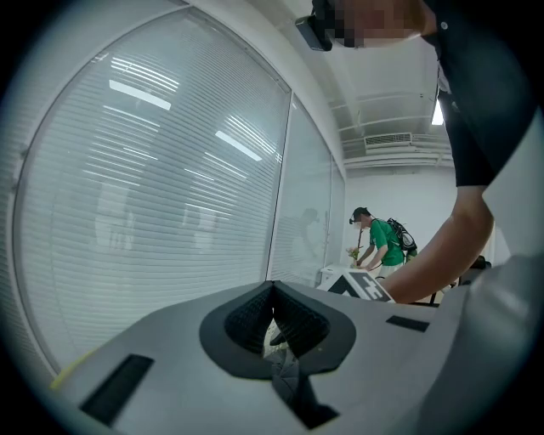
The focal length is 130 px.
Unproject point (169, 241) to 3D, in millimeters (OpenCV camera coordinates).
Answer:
(-351, 81, 364)

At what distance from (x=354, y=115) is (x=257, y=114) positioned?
2.243m

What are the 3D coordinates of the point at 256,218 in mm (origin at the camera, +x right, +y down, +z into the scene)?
(-86, 4, 658)

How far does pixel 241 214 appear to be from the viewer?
59.1 centimetres

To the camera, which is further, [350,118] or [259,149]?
[350,118]

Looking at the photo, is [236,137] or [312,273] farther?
[312,273]

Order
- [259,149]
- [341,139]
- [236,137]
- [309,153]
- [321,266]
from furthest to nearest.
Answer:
[341,139]
[321,266]
[309,153]
[259,149]
[236,137]

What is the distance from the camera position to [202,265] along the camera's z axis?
0.453 metres

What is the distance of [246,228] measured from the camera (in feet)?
2.016

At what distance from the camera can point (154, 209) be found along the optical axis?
324mm

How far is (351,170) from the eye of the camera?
2.584 metres

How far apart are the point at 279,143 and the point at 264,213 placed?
48.1 cm

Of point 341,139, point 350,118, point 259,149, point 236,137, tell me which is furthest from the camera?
point 341,139

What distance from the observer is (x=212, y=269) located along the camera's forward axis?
485 millimetres

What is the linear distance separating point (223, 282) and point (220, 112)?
773mm

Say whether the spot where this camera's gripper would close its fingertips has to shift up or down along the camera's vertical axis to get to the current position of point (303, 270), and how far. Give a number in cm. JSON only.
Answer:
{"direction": "down", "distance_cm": 40.3}

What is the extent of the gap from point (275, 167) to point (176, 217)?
1.952 ft

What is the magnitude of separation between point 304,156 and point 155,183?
1042 mm

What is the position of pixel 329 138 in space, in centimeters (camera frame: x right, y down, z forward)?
(81.2, -114.2, 158.9)

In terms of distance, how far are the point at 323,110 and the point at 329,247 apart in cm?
200.4

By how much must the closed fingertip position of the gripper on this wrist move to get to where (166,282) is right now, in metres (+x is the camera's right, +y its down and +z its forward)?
(-0.382, 0.173, 0.234)

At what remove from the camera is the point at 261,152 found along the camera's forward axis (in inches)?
26.07

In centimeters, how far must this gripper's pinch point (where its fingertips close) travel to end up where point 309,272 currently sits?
121.0

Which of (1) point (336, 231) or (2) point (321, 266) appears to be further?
(1) point (336, 231)

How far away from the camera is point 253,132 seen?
614mm

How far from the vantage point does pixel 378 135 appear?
5.429 feet

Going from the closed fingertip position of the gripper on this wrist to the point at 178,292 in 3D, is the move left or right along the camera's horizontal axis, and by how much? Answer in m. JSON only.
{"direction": "left", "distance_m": 0.359}
